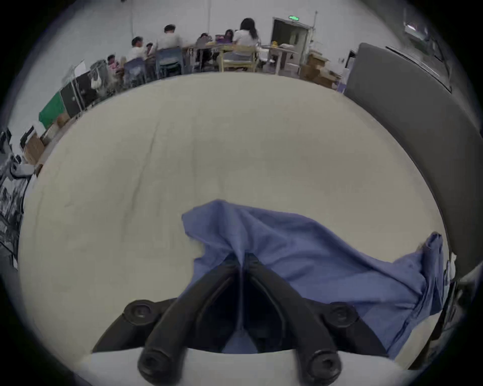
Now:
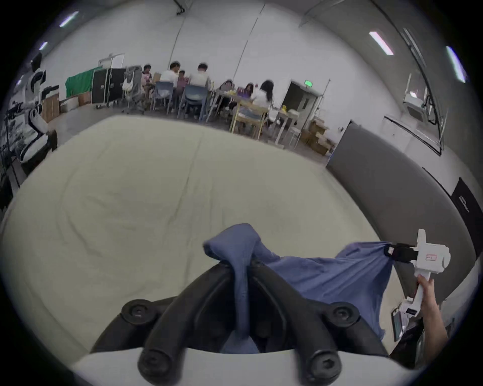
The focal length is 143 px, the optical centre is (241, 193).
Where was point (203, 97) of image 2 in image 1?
[180, 58]
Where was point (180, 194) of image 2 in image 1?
[138, 159]
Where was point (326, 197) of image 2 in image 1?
[358, 124]
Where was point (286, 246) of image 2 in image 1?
[337, 206]
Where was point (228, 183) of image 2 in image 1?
[214, 120]
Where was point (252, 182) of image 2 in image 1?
[254, 110]
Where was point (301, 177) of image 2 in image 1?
[320, 101]
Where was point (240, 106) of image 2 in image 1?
[224, 53]
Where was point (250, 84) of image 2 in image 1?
[229, 31]
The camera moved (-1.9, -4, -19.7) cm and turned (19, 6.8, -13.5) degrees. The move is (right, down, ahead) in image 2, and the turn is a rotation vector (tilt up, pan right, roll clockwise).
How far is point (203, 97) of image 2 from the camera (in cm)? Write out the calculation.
Same point in image 1: (180, 58)
Lens distortion: too large to triangulate
Depth ≈ 226.5 cm
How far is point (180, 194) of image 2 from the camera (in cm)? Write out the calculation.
Same point in image 1: (138, 159)
Lens distortion: too large to triangulate
Depth ≈ 40.5 cm
